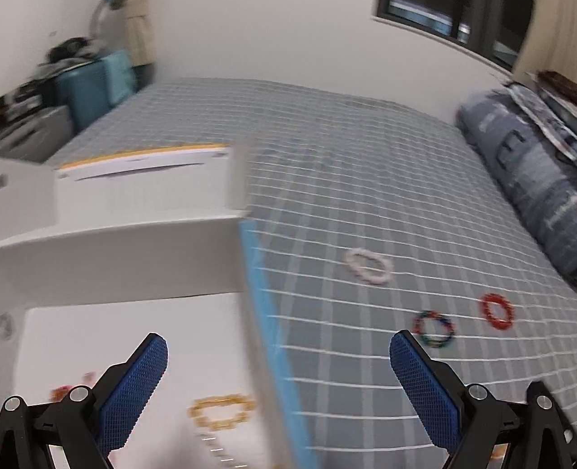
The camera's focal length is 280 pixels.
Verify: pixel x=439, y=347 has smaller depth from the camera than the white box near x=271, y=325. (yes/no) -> no
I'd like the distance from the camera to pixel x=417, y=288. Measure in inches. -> 14.9
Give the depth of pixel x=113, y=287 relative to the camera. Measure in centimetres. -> 27.5
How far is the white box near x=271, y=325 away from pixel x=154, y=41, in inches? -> 54.1
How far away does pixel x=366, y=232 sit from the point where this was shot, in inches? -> 18.6
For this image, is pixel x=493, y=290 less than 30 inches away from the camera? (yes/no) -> yes
